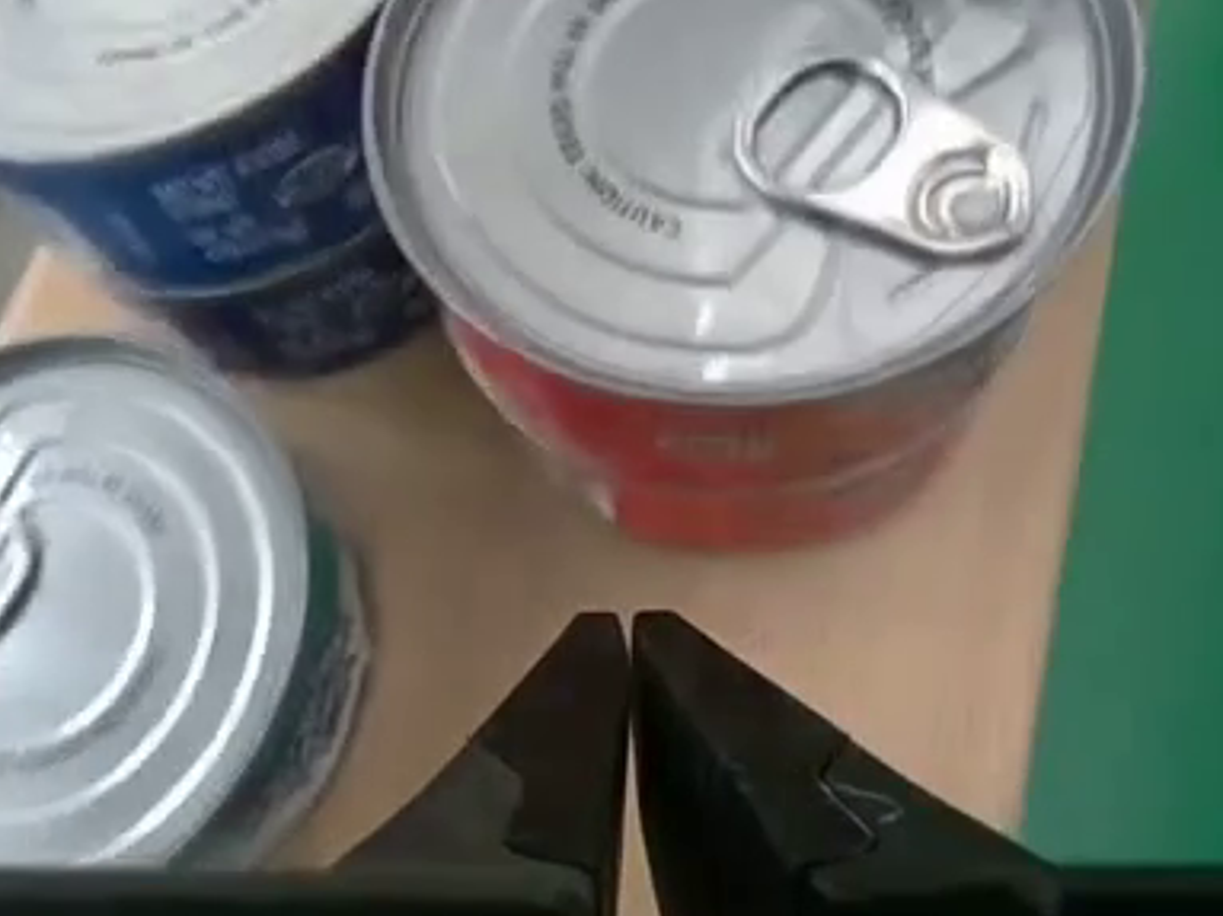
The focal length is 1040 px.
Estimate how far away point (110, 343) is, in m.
0.154
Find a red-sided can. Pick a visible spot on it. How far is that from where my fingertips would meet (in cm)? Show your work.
Where the fingertips would meet: pixel (628, 653), depth ≈ 11.0 cm
Red-sided can: pixel (748, 209), depth ≈ 11.1 cm
Ahead = object depth − fingertip depth = 11.1 − 11.0 = 0.1 cm
Right of the fingertips ≈ 1.3 cm
Down from the fingertips ≈ -4.7 cm
Distance = √(ahead² + right² + down²) = √(0.1² + 1.3² + (-4.7)²) = 4.9 cm
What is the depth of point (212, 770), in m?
0.130
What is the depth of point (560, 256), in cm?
11.2
